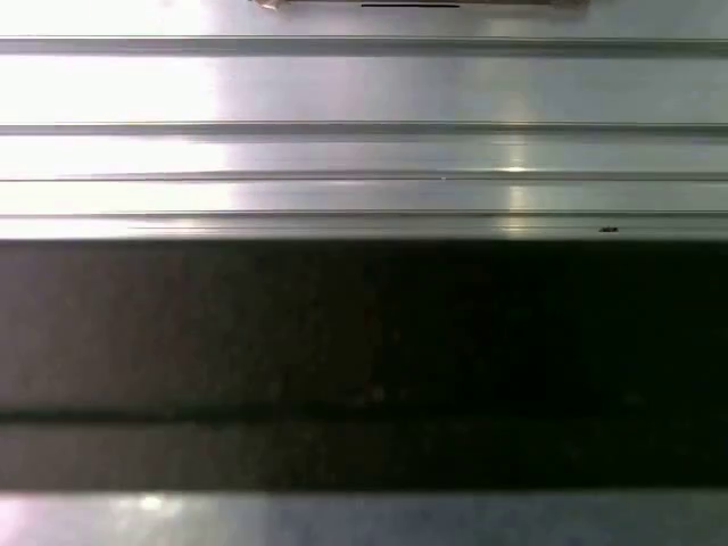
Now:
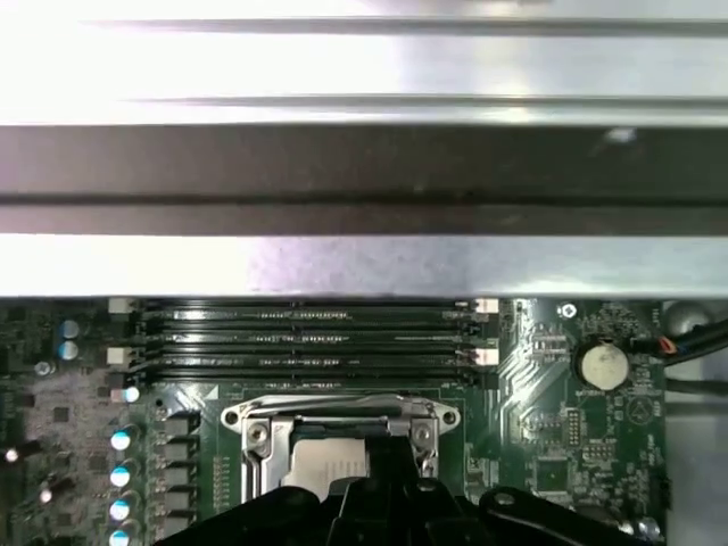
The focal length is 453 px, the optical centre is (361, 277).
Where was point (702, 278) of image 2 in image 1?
out of view
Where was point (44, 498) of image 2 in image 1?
out of view
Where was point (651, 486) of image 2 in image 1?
out of view
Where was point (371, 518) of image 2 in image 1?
on the gripper
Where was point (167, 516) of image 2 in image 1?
out of view
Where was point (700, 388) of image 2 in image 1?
out of view
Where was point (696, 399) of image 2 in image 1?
out of view
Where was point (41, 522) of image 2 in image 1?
out of view
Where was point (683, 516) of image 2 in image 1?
out of view
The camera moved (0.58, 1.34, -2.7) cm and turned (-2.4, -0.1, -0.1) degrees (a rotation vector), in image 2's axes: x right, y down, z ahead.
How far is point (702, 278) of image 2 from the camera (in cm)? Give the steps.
In image 1: out of view, so can't triangulate
Depth ≈ 13.6 cm
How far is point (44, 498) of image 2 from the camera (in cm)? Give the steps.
In image 1: out of view, so can't triangulate
Depth ≈ 18.2 cm
